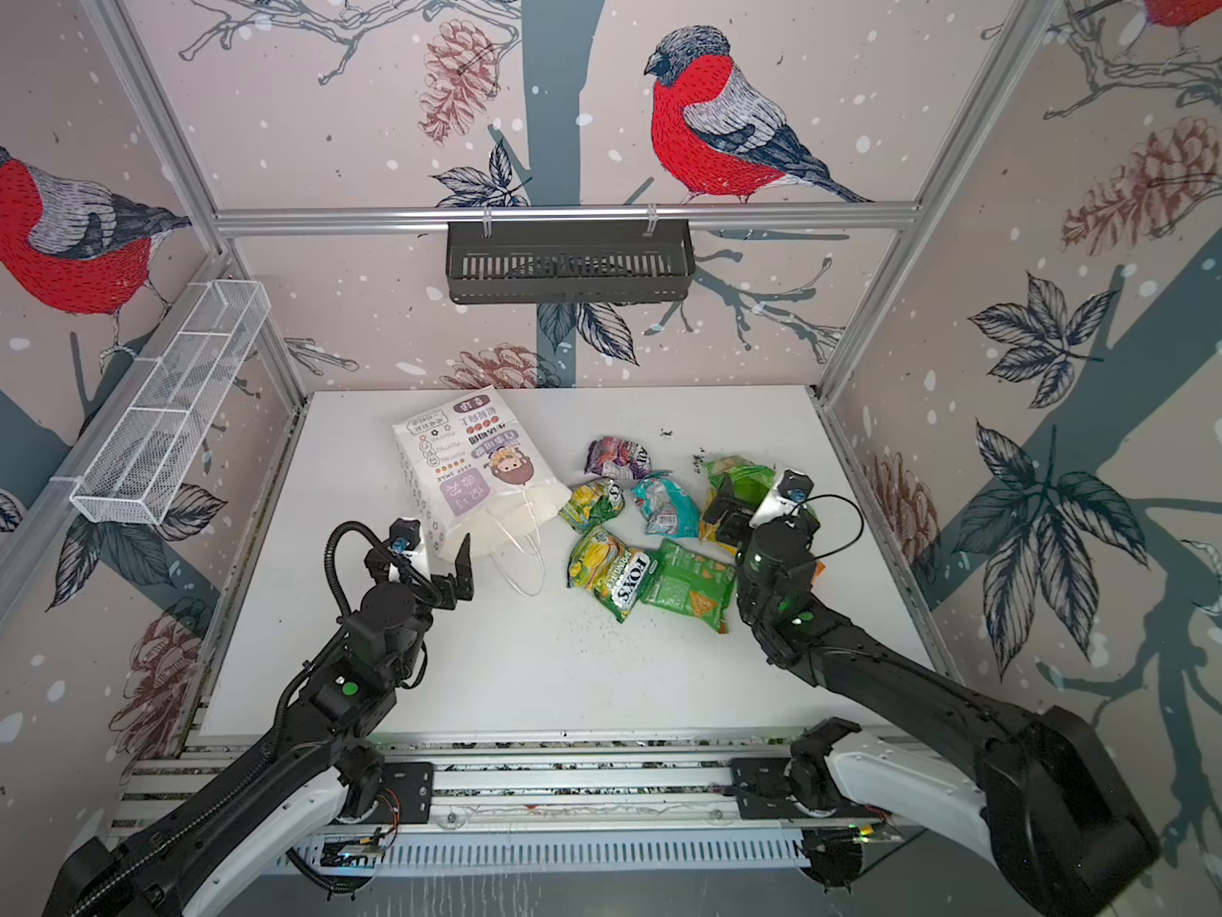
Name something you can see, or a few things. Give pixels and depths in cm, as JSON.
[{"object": "aluminium frame crossbar", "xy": [645, 220], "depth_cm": 91.7}, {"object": "white wire mesh basket", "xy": [227, 315], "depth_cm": 93.3}, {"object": "black hanging basket", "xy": [483, 265], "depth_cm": 95.0}]
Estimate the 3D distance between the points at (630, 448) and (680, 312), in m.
0.308
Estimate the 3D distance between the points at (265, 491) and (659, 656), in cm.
82.2
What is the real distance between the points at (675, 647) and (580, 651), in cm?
15.2
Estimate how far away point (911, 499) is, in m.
0.989
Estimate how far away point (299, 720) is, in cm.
55.5
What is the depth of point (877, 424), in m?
1.092
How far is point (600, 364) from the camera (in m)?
1.220
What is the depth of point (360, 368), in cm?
122.2
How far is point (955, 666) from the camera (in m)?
0.897
